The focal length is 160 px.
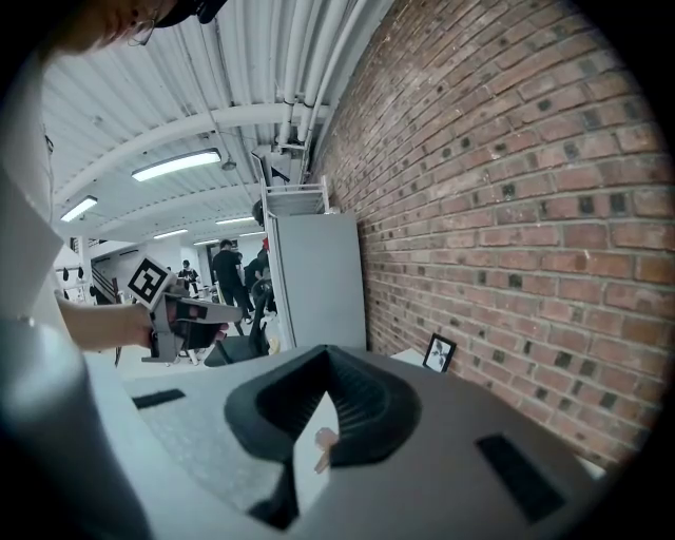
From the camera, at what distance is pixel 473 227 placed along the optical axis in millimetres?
378

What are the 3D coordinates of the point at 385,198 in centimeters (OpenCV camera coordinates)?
(28.9, -37.3, 76.5)

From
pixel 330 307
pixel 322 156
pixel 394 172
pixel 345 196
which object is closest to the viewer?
pixel 394 172

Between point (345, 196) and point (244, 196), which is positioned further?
point (244, 196)

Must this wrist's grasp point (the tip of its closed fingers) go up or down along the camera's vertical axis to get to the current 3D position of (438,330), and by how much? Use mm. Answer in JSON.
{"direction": "down", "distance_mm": 192}

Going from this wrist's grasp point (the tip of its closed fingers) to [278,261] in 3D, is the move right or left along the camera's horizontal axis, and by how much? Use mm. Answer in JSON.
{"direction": "left", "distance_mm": 278}

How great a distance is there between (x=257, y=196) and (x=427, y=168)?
11.861 feet

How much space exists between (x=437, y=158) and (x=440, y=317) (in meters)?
0.594

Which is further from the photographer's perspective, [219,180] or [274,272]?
[219,180]

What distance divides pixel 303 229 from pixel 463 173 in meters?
0.774

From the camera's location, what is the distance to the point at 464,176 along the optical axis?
0.361 meters

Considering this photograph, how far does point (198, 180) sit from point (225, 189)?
1.894 feet

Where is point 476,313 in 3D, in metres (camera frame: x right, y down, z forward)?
(0.467, 0.139, 0.395)

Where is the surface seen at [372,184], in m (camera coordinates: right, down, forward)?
(0.247, -0.500, 0.840)

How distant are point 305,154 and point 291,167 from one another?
39.3cm

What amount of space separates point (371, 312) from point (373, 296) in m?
0.135

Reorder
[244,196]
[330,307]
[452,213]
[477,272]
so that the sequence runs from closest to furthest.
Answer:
[477,272] < [452,213] < [330,307] < [244,196]

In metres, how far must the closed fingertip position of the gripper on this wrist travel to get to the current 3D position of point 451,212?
0.584

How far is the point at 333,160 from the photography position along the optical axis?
4.316 ft

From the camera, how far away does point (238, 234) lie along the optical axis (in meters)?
3.539

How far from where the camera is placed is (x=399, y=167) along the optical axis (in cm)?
61.8

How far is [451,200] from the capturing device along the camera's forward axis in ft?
1.402

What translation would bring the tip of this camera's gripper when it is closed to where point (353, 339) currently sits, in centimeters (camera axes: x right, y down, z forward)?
(17.1, 42.2, 93.6)

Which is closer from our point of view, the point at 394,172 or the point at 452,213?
the point at 452,213

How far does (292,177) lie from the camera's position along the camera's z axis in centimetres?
228.9

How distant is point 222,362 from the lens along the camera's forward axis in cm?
109.6

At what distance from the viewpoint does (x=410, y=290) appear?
69.5 centimetres
